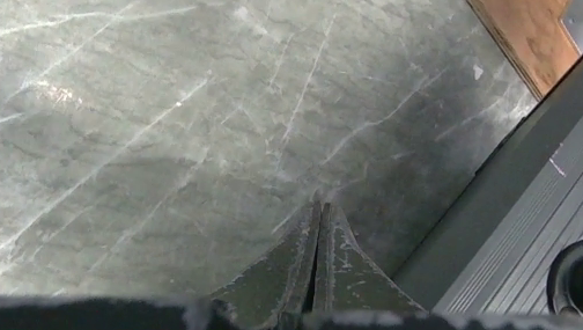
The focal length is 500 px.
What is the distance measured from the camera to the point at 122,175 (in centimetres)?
27.4

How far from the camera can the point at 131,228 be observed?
28.0cm

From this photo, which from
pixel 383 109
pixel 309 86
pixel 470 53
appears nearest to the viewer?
pixel 309 86

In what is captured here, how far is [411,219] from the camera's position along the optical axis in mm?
375

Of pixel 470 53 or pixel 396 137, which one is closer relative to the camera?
pixel 396 137

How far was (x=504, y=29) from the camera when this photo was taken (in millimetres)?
383

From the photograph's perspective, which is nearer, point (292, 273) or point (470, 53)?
point (292, 273)

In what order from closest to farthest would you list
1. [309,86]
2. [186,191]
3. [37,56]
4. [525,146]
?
[525,146], [37,56], [186,191], [309,86]

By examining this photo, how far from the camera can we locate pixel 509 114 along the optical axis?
16.41 inches

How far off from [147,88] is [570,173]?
209mm

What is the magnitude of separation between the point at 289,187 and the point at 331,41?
0.322ft

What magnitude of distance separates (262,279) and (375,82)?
0.27 meters

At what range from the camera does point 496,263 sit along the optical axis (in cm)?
15.4

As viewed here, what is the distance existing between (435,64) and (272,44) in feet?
0.45

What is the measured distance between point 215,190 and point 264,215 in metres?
0.04

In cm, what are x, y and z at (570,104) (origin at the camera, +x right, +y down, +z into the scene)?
(10.2, -2.2, 17.1)

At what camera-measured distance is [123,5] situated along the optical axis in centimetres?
26.3

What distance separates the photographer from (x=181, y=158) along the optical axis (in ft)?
0.94

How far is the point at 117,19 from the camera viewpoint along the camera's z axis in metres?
0.26

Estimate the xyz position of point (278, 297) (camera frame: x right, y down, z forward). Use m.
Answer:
(-0.002, 0.021, 0.081)

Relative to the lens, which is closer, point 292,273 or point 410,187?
point 292,273

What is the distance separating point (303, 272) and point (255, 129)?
0.717 ft

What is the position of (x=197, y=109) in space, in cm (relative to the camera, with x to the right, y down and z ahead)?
(-5.2, -3.1, 28.8)
